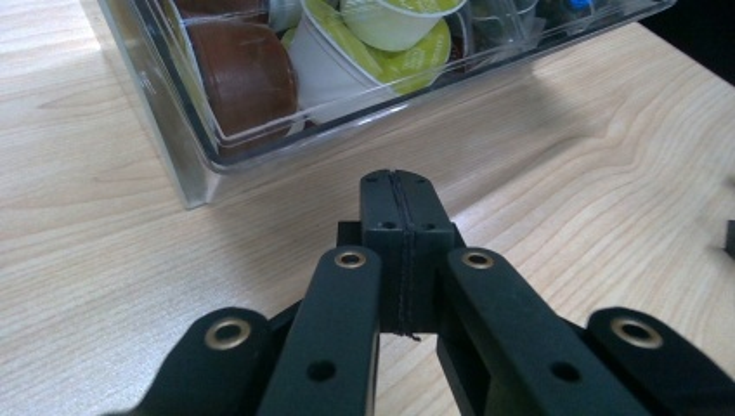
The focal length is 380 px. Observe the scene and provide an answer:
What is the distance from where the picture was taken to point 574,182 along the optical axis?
23.0 cm

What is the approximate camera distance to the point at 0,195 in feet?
0.52

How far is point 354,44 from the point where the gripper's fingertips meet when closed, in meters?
0.06

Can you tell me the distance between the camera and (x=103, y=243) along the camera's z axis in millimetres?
156

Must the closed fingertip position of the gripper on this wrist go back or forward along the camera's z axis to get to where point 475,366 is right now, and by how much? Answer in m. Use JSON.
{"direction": "back", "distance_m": 0.035}

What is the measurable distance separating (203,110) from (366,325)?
0.228ft

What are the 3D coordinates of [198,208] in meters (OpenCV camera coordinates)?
(-0.078, 0.000, 0.172)

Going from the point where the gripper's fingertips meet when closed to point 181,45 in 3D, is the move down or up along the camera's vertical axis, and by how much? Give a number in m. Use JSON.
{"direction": "up", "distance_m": 0.037}

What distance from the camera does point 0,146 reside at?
6.70 inches

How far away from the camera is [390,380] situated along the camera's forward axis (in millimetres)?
149

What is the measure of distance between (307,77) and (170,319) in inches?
4.17

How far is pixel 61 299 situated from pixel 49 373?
0.088ft

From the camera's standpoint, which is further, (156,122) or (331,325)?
(156,122)

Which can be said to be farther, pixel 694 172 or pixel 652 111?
pixel 652 111

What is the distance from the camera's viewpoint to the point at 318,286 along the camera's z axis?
0.07m

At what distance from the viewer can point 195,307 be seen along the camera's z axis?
14.9cm

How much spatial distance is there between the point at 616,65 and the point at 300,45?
0.31 m

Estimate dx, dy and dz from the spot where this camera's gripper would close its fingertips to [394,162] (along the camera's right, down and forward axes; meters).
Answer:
(0.010, -0.021, 0.103)

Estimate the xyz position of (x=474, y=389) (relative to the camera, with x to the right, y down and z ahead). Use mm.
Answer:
(20, 34, 69)

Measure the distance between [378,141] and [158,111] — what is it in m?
0.12

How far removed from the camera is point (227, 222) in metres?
0.17

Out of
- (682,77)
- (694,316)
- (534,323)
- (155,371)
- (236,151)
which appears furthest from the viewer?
(682,77)

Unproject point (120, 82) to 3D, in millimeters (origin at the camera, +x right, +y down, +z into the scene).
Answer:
(-135, -69, 203)

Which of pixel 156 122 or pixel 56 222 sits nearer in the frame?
pixel 156 122

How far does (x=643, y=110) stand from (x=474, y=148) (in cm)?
16.6

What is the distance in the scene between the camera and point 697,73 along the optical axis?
337mm

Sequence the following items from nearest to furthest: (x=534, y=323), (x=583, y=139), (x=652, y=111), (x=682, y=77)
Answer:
(x=534, y=323), (x=583, y=139), (x=652, y=111), (x=682, y=77)
